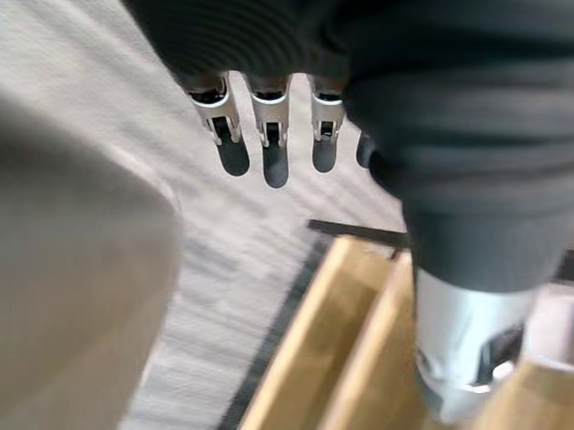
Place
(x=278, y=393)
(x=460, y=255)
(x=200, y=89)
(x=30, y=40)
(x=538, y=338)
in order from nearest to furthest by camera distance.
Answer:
(x=460, y=255) → (x=200, y=89) → (x=538, y=338) → (x=30, y=40) → (x=278, y=393)

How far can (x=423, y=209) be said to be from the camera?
62 millimetres

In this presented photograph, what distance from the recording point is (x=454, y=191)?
0.06 meters

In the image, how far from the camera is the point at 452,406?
0.243 ft

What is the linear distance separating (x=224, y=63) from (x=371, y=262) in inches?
24.82

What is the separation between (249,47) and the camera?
0.258 ft

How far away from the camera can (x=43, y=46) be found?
1.506 feet

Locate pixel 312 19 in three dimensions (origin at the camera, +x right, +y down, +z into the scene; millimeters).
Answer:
(5, -40, 62)

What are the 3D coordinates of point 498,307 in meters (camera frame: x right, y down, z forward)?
(0.044, 0.019, 0.061)

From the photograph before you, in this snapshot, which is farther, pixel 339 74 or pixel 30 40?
pixel 30 40

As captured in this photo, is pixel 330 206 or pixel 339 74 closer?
pixel 339 74

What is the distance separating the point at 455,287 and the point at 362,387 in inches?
17.56

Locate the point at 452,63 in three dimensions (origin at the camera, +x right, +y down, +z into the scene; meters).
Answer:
(0.027, -0.025, 0.049)

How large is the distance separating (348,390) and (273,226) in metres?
0.35

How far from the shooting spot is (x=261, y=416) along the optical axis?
1.869 feet

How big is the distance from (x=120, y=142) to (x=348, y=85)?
0.54 metres

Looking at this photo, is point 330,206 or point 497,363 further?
point 330,206

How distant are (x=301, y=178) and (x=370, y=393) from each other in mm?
444

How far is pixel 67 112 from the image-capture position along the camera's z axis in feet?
1.57

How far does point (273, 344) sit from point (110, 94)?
0.58 metres

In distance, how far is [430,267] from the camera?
0.07 meters

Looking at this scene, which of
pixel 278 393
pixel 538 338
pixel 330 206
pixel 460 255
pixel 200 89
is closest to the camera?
pixel 460 255

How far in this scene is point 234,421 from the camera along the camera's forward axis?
661 millimetres
